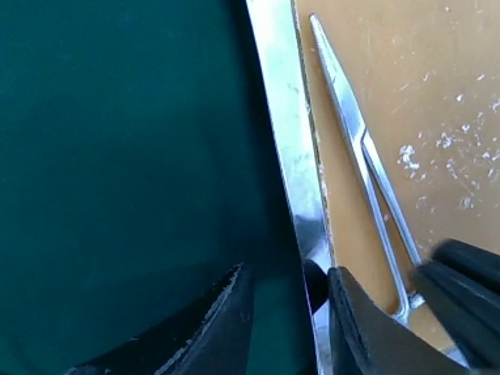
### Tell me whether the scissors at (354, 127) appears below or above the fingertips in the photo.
Above.

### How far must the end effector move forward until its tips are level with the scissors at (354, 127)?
0.04 meters forward.

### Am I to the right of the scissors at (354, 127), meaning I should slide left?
Nope

